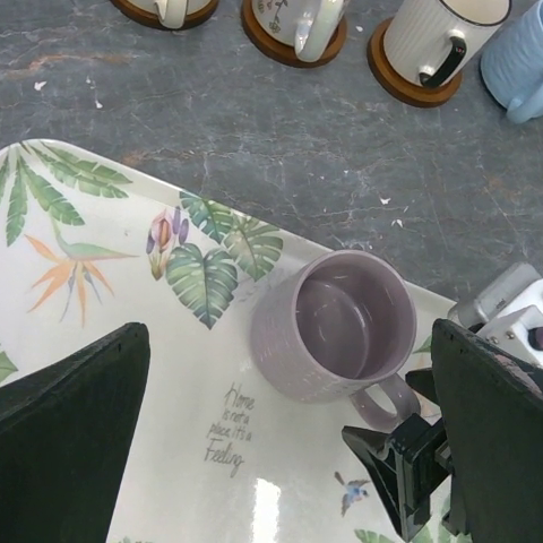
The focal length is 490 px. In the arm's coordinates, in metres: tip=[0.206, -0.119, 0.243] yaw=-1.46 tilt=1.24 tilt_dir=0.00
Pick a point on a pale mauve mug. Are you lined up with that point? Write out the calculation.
Pale mauve mug: at (334, 317)
Spot straight below the gripper: (198, 399)
Error right in the picture ≈ 0.101 m
Error up in the picture ≈ 0.063 m
Picture right, in the arm's axes = (cos(yaw), sin(yaw)) = (cos(-1.46), sin(-1.46)) = (0.111, -0.994)
Picture up, in the arm's axes = (-sin(yaw), cos(yaw)) = (0.994, 0.111)
Move = error right × picture right + error up × picture up = 0.101 × (0.111, -0.994) + 0.063 × (0.994, 0.111) = (0.074, -0.093) m
New position = tip + move = (0.206, -0.119) + (0.074, -0.093) = (0.280, -0.212) m
Distance to move = √(0.074² + (-0.093)²) = 0.119 m
Lined up (within 0.02 m)? 0.119 ≥ 0.02, so no
